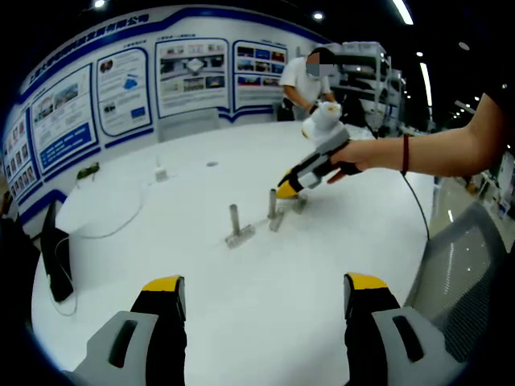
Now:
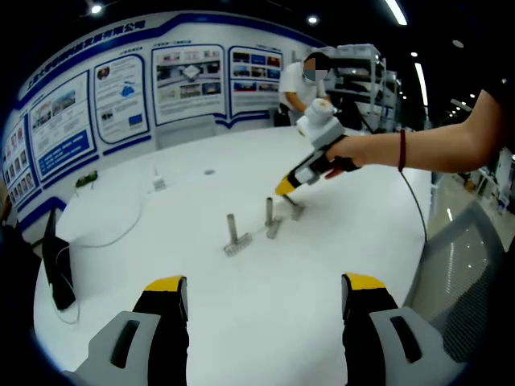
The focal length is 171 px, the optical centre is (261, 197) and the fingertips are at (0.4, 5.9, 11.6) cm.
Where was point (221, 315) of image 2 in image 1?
[221, 309]
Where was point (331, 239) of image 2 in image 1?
[333, 234]
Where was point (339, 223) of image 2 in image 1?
[342, 220]
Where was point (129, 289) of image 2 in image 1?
[128, 281]
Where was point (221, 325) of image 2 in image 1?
[221, 319]
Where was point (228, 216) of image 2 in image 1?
[231, 207]
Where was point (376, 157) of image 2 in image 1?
[380, 161]
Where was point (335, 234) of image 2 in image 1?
[337, 229]
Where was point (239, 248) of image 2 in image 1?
[241, 240]
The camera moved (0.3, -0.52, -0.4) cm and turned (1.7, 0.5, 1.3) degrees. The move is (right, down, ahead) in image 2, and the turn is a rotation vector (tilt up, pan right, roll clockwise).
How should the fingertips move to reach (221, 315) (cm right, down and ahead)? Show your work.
Match in image 1: (221, 309)
Lens distortion: too large to triangulate
Depth ≈ 17.3 cm
Right of the camera ≈ -5.0 cm
Down from the camera ≈ 14.9 cm
From the fingertips = (right, down, depth) − fingertips = (-5.0, 14.9, 17.3) − (0.4, 5.9, 11.6) = (-5.4, 9.0, 5.7) cm
Is that point where the fingertips would close? no
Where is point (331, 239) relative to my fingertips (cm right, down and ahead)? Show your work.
Match in image 1: (333, 234)
Lens distortion: small
Without the rotation = (333, 234) rotated by (-1.7, -0.5, -1.3) degrees = (333, 238)
Parallax in x = 333 − 331 = 2 px, too small to triangulate
Depth ≈ 28.5 cm
Right of the camera ≈ 12.6 cm
Down from the camera ≈ 7.6 cm
From the fingertips = (right, down, depth) − fingertips = (12.6, 7.6, 28.5) − (0.4, 5.9, 11.6) = (12.2, 1.7, 16.9) cm
Is that point where the fingertips would close? no
